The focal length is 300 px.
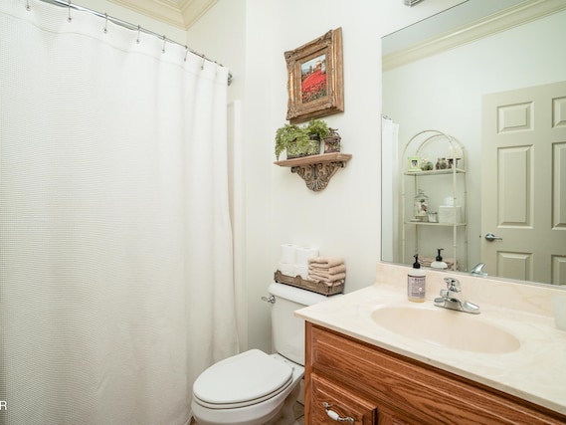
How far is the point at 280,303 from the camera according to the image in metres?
1.59

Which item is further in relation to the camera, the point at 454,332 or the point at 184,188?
the point at 184,188

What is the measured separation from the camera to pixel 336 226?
5.19ft

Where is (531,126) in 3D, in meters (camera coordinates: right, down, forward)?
(0.84, -0.29, 1.00)

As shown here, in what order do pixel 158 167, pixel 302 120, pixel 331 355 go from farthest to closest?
pixel 302 120
pixel 158 167
pixel 331 355

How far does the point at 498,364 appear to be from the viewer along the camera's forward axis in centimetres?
69

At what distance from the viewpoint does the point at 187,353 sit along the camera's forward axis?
1567 mm

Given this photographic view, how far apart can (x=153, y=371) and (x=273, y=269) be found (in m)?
0.85

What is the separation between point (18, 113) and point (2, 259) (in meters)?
0.54

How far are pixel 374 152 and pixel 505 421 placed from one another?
3.53ft

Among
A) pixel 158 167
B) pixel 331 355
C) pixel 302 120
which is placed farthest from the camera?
pixel 302 120

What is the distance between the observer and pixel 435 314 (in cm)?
106

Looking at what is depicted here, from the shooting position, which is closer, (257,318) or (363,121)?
(363,121)

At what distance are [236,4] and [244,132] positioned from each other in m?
0.81

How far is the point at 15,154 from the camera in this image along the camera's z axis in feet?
3.60

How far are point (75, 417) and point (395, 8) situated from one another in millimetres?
2242

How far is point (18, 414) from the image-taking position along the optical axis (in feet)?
3.62

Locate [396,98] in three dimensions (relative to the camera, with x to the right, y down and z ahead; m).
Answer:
(0.51, -0.52, 1.34)

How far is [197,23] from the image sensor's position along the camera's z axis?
7.21 feet

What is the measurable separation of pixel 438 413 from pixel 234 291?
124 cm

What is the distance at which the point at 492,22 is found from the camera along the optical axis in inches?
42.9

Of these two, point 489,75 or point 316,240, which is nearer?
point 489,75

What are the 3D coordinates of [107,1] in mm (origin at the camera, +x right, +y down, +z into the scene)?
(-1190, -1432, 1998)
